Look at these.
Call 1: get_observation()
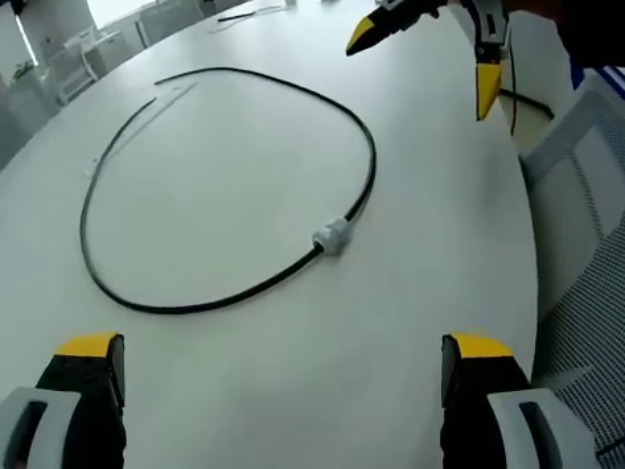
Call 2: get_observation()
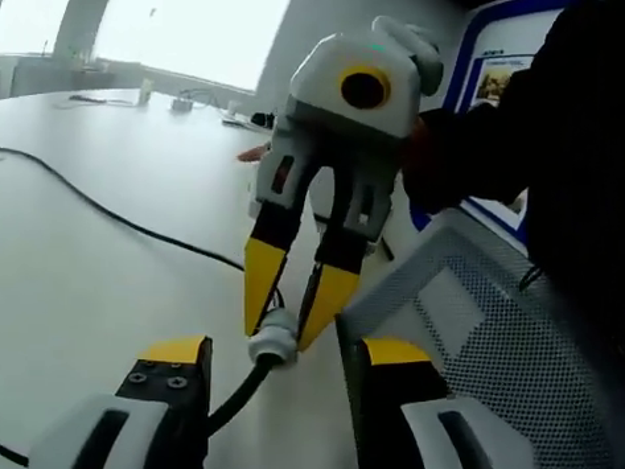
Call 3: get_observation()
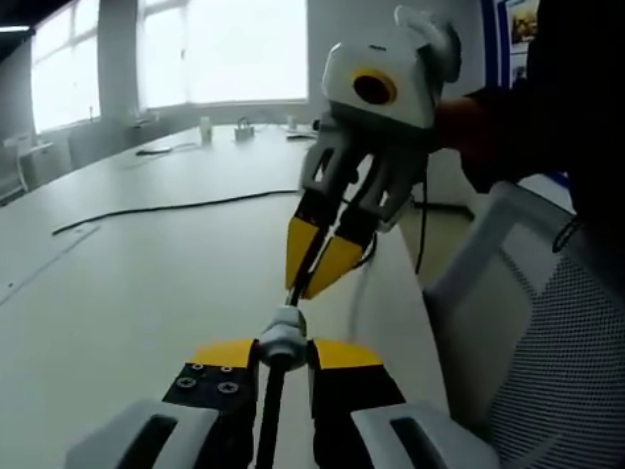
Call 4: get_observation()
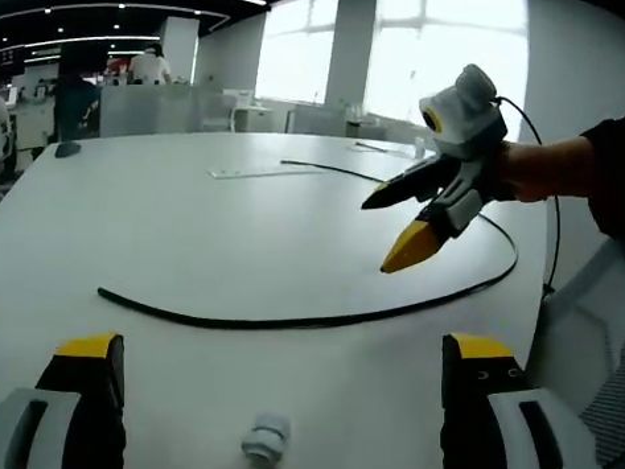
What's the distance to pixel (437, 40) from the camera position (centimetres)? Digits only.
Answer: 212.2
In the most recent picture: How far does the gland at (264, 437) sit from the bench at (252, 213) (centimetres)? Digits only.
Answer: 33.5
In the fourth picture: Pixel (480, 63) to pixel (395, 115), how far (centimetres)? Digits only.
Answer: 114.3
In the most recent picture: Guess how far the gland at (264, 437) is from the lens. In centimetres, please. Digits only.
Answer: 12.1
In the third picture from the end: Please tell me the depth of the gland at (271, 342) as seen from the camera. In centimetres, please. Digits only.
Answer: 11.3
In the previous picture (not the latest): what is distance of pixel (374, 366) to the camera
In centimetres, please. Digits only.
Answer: 8.7
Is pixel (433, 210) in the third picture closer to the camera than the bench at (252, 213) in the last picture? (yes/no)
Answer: No.
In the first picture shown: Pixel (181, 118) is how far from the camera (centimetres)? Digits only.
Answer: 38.9
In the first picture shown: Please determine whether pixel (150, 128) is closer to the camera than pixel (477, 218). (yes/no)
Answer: No.
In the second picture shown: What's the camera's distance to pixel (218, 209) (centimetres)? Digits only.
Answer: 40.5
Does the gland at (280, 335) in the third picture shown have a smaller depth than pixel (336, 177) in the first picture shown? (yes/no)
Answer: Yes.
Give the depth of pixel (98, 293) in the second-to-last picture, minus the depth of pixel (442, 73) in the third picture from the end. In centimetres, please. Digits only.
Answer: 14.1
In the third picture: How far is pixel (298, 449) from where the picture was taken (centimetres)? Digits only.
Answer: 16.3
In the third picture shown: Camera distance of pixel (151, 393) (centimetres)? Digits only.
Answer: 18.6
